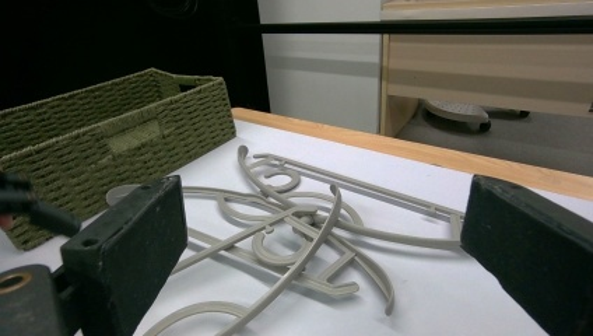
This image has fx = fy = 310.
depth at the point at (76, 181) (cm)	41
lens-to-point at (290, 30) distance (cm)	130
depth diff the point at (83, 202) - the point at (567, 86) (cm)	-69
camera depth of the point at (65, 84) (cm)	101
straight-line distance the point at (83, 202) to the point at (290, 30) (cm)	112
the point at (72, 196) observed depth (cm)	41
